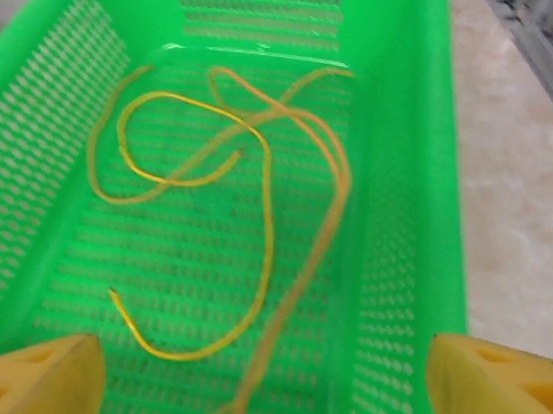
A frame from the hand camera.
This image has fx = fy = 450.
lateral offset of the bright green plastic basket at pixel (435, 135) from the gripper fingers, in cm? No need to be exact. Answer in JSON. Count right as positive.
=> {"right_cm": 8}
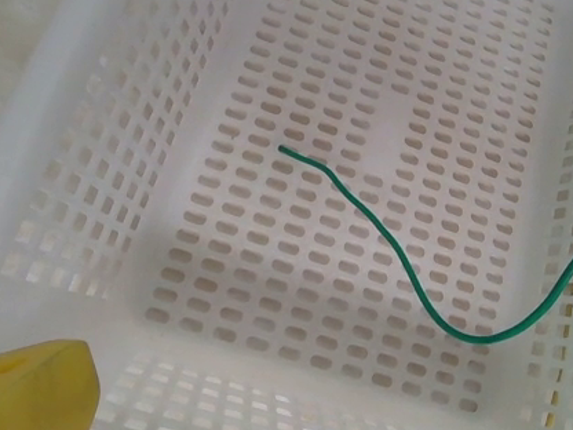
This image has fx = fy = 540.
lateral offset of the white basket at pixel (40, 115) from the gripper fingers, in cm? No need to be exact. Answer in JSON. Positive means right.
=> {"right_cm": -10}
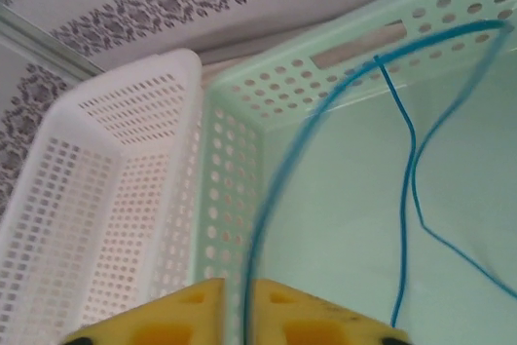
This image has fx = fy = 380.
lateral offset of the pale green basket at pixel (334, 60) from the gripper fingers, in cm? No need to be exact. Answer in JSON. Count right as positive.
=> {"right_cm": 7}
